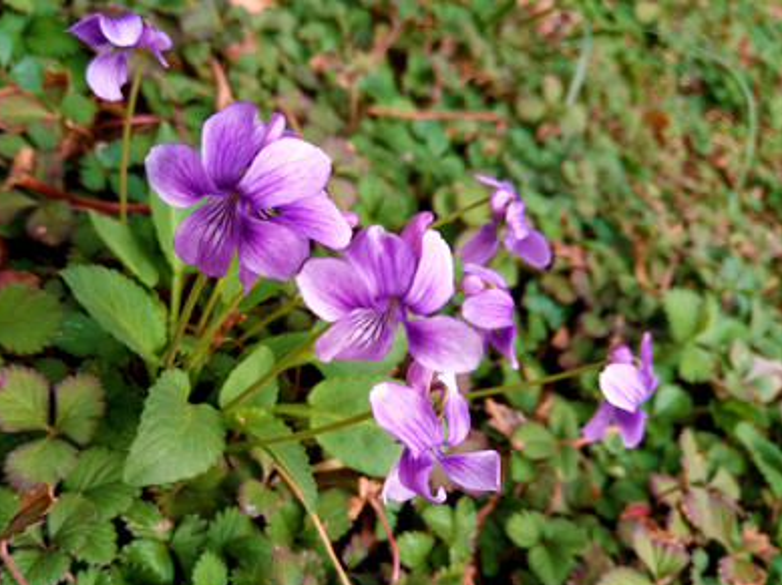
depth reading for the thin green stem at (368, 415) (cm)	10
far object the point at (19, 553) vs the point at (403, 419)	point at (19, 553)
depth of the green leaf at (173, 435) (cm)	11
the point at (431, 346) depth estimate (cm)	9
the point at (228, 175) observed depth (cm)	9
